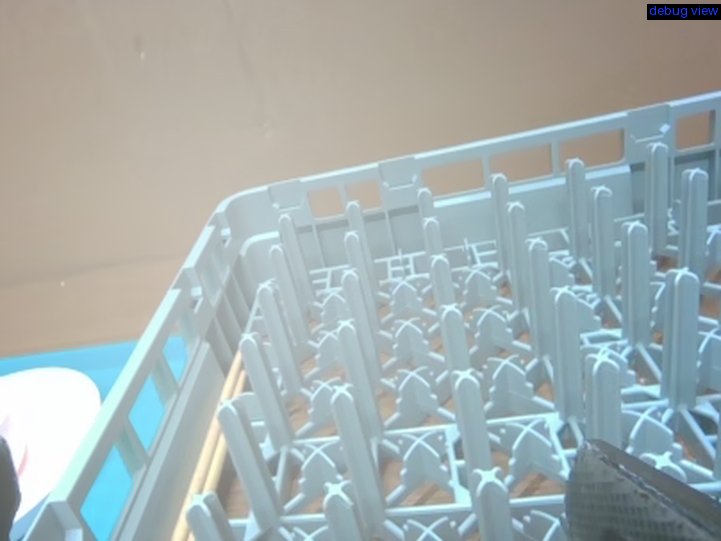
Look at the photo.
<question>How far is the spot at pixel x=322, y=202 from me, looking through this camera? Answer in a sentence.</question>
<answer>The estimated depth of the spot at pixel x=322, y=202 from the camera is 0.497m.</answer>
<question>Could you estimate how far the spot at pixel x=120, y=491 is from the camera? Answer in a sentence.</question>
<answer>The distance from the camera to the spot at pixel x=120, y=491 is 0.344m.</answer>
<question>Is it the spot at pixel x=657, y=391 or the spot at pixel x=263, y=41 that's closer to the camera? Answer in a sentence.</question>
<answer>Between the spot at pixel x=657, y=391 and the spot at pixel x=263, y=41, the lens is nearest to the spot at pixel x=657, y=391.</answer>
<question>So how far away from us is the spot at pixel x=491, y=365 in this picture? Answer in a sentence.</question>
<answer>The distance from the camera to the spot at pixel x=491, y=365 is 0.356m.</answer>
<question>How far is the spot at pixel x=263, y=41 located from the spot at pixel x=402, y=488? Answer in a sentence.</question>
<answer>The 3D distance between the spot at pixel x=263, y=41 and the spot at pixel x=402, y=488 comes to 0.425m.</answer>
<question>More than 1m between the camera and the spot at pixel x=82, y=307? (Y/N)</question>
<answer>N.</answer>
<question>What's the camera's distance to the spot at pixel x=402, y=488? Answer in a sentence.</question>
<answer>The range from the camera to the spot at pixel x=402, y=488 is 0.299m.</answer>
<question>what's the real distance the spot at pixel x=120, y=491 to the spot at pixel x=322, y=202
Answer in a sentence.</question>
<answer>Taking depth into account, the spot at pixel x=120, y=491 and the spot at pixel x=322, y=202 are 0.273m apart.</answer>
